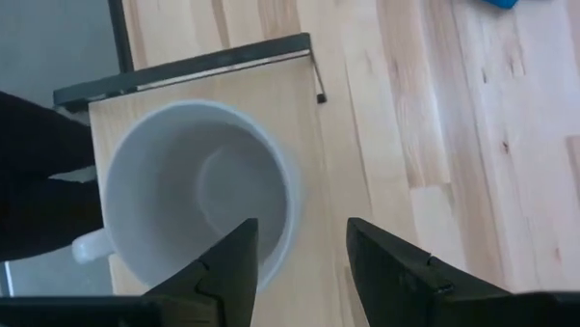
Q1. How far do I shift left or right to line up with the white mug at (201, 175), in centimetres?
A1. It's 6.3 cm left.

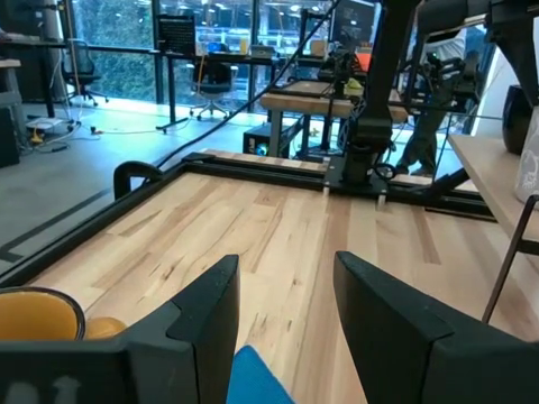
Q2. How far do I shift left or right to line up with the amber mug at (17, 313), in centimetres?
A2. It's 18.5 cm left.

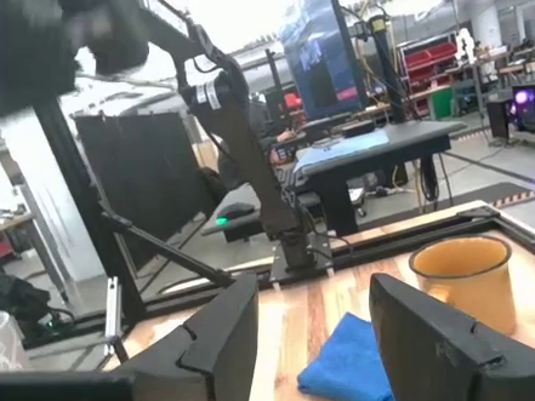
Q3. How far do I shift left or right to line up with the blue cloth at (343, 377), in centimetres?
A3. It's 6.5 cm right.

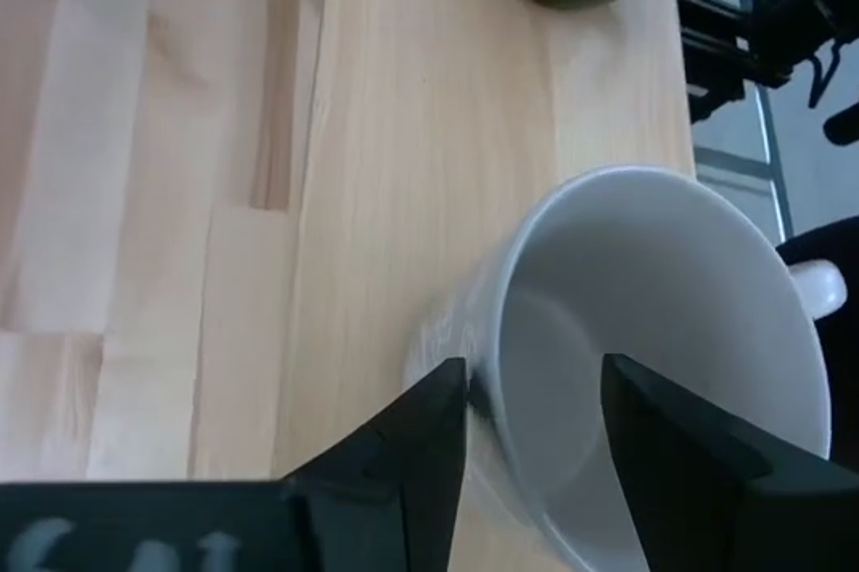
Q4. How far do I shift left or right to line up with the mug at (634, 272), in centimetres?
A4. It's 3.6 cm right.

